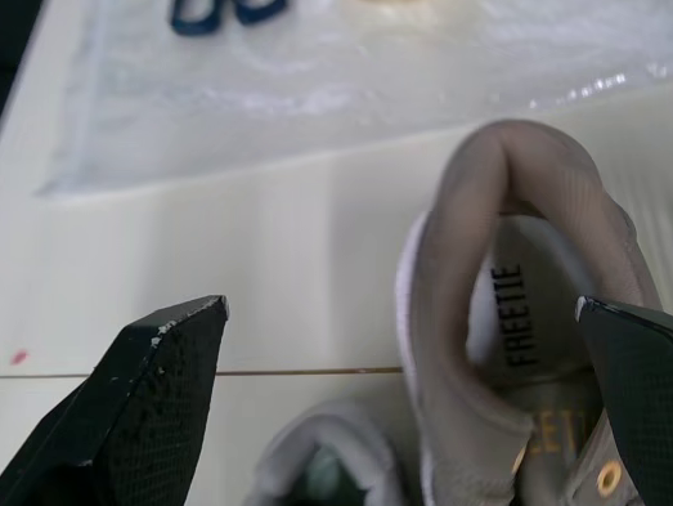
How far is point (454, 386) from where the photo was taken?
0.455 ft

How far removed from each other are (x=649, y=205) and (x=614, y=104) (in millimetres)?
53

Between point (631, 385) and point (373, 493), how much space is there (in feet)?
0.290

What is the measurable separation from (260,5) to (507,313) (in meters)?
0.249

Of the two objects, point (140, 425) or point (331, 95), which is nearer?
point (140, 425)

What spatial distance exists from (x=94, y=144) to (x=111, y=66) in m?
0.060

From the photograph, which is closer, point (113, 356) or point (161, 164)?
point (113, 356)

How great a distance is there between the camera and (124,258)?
27.0 cm

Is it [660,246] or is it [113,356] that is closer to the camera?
[113,356]

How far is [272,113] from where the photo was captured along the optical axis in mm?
284

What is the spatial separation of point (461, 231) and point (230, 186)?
16.0 centimetres

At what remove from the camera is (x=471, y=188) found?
0.140 m

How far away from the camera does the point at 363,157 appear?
257 millimetres

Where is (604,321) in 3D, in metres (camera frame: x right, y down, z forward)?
(0.050, 0.013, 0.092)

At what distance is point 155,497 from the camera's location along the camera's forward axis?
6.9 cm

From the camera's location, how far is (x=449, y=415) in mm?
139

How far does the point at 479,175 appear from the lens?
0.459ft

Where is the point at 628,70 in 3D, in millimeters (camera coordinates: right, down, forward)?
(139, -87, 238)

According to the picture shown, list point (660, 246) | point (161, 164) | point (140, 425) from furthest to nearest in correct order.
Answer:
1. point (161, 164)
2. point (660, 246)
3. point (140, 425)

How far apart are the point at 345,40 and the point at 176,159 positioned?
115 mm

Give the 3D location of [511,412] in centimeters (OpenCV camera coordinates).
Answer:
(4.5, 4.1, 12.8)

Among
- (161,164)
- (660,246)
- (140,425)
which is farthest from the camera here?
(161,164)

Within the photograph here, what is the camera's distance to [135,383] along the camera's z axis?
0.067 m
